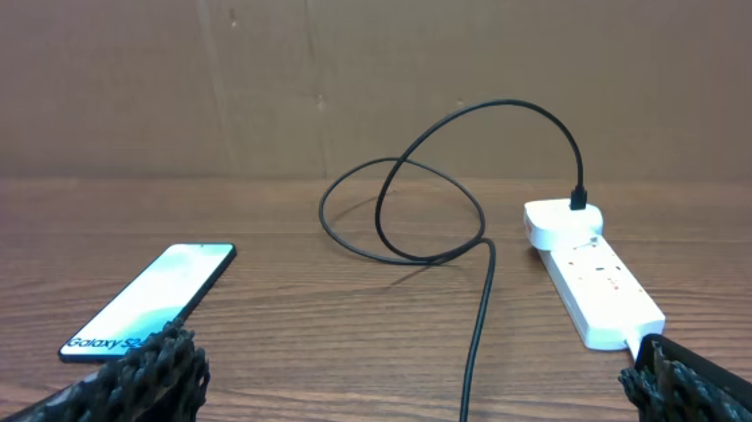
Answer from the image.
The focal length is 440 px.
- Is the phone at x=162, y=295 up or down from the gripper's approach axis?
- Down
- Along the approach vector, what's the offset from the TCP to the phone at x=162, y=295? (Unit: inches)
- 9.6 in
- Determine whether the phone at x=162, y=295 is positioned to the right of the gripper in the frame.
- No
